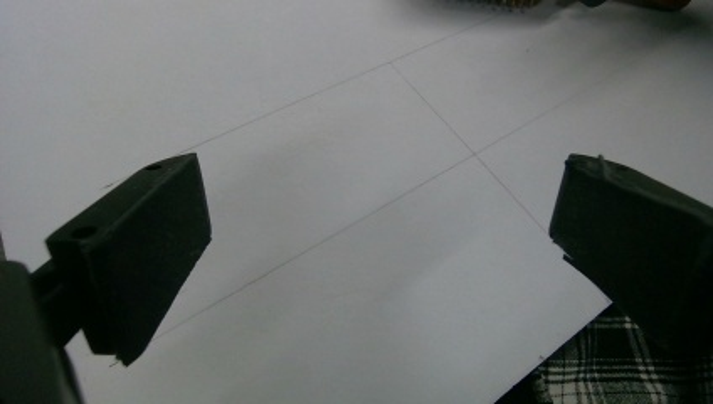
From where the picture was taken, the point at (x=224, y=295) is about 7.1 inches away.
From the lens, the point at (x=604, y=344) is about 7.1 inches away.
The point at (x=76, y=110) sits 9.0 inches from the camera.
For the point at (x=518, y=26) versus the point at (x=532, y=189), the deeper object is the point at (x=518, y=26).
